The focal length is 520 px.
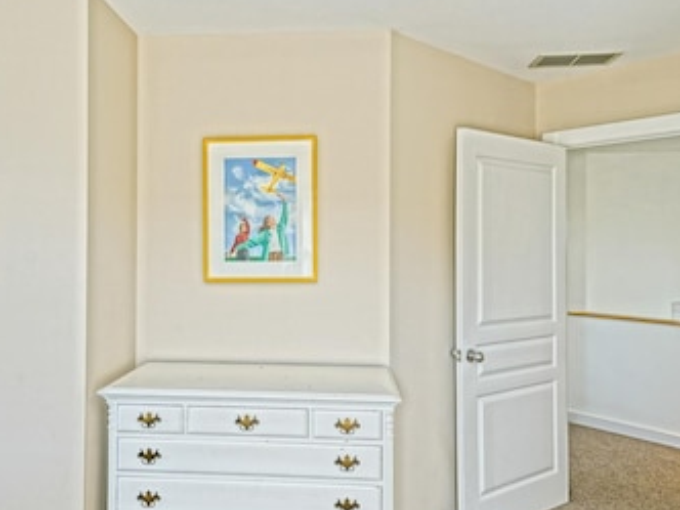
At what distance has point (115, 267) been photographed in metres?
2.20

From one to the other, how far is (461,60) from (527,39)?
336 mm

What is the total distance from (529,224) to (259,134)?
1.54 meters

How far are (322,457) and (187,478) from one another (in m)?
0.51

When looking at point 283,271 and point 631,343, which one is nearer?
point 283,271

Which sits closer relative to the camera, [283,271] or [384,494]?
[384,494]

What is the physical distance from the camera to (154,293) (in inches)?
94.6

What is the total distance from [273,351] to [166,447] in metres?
0.66

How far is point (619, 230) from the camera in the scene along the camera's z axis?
4.98 m

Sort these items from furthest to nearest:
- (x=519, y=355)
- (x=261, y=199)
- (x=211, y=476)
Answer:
(x=519, y=355) → (x=261, y=199) → (x=211, y=476)

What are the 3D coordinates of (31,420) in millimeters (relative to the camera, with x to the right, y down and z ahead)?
(-1195, 639, 1920)

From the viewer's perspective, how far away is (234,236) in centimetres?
241

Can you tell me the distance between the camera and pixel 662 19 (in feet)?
7.90

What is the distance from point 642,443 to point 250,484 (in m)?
3.52

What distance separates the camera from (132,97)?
2.36 meters

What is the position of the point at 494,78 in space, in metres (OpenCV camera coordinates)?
(0.84, -0.98, 2.96)

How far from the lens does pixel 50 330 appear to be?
1.93 meters

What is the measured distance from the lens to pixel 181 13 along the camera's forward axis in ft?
7.24

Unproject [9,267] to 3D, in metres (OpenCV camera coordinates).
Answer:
(-1.29, 0.05, 1.92)

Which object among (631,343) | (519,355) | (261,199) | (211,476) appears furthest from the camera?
(631,343)

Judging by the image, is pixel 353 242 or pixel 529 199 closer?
pixel 353 242

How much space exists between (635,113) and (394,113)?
1392 millimetres

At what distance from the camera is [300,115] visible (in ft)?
7.97
